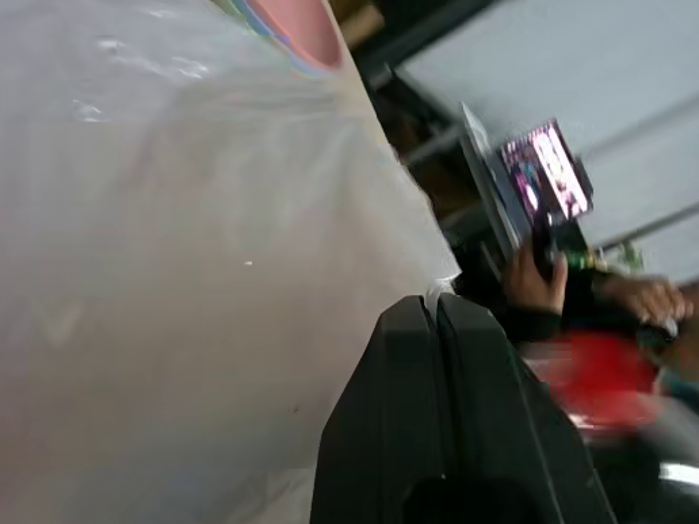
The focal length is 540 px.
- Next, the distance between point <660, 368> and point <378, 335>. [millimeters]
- Around 1016 millimeters, point to point.
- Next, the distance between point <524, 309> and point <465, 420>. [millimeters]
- Around 780 millimeters, point to point.
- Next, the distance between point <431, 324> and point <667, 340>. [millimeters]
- Around 1008 millimeters, point to point.
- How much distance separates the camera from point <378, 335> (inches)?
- Point <378, 335> sits about 3.0 inches away.
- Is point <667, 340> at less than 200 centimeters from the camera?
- yes
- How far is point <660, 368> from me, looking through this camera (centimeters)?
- Approximately 91.2 centimeters.
